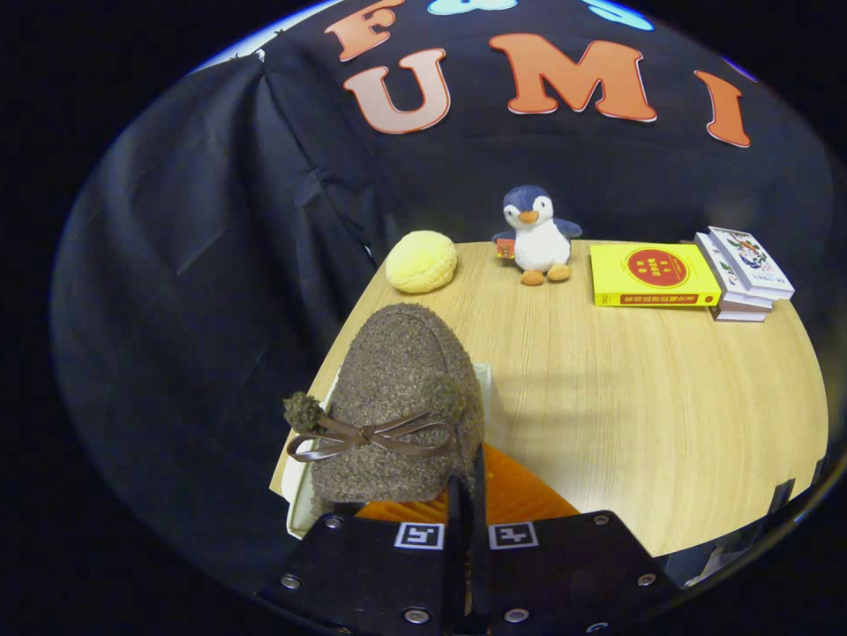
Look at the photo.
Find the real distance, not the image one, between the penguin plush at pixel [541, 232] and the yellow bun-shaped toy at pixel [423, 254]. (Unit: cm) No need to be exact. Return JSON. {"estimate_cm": 25}
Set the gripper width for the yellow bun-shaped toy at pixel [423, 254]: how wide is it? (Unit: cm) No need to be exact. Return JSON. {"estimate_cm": 16}
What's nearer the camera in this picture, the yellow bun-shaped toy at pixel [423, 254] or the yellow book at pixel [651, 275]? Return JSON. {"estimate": "yellow book"}
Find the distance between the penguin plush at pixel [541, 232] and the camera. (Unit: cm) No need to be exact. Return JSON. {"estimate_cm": 54}
